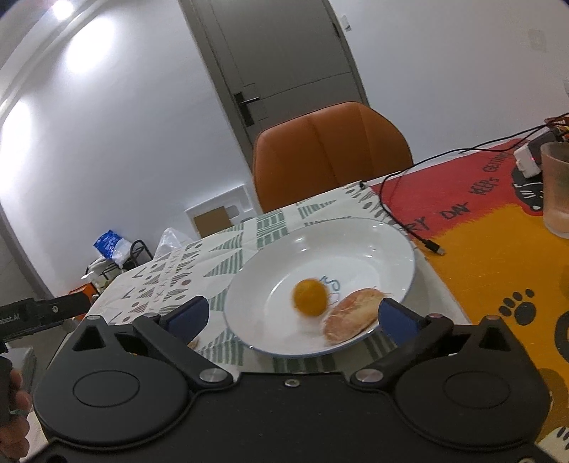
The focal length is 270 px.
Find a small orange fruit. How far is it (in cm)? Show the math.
Location: (310, 297)
Endpoints: (309, 278), (311, 316)
Apparent size = √((311 - 309)² + (316 - 278)²) = 38 px
Real size ≈ 3.8 cm
Distance from the camera = focal length · real size / apparent size = 270 · 3.8 / 38 = 27.0 cm
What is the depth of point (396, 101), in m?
1.178
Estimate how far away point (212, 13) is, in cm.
119.5
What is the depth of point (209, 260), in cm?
46.0
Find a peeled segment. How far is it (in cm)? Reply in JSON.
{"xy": [354, 315], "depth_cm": 21.5}
